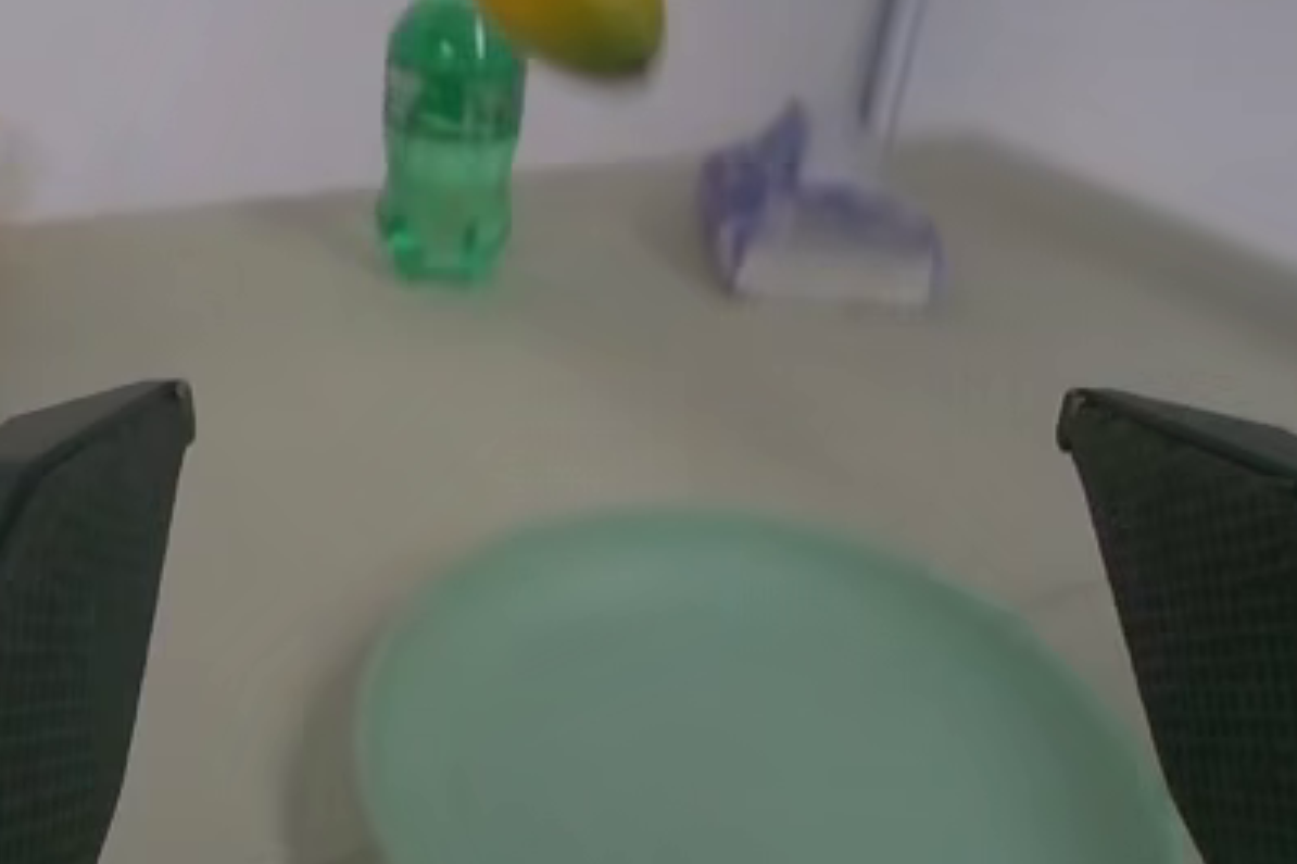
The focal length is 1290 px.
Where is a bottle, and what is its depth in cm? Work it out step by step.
Position in the image: (444, 125)
Edge pixels: (385, 116), (518, 124)
Apparent size = sqrt((518 - 385)**2 + (124 - 116)**2) = 133 px
True size ~ 6.0 cm
Depth = focal length * true size / apparent size = 1290 * 6.0 / 133 = 58.2 cm
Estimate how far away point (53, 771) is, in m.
0.074
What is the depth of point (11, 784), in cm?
6.9
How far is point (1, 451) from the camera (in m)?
0.080
